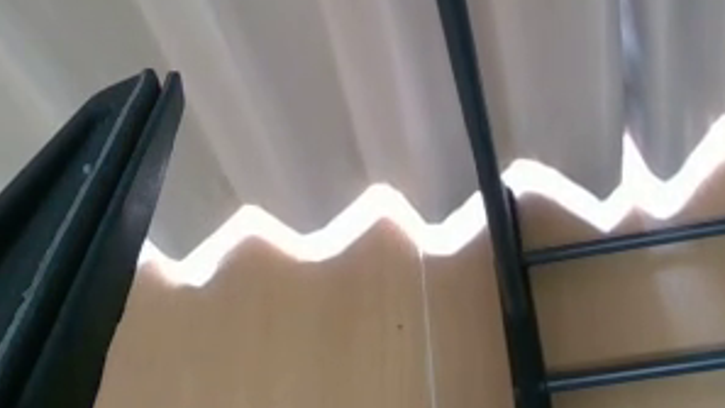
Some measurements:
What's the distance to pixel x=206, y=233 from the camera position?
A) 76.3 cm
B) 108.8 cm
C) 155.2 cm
B) 108.8 cm
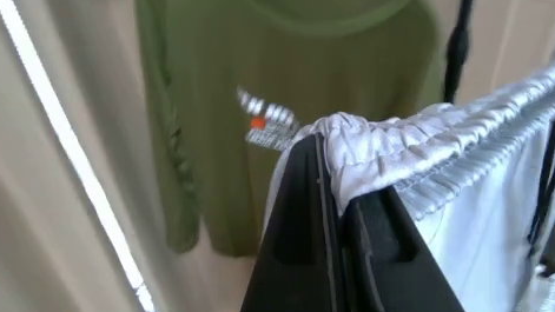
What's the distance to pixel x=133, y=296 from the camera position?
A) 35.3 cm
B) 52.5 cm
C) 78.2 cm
C) 78.2 cm
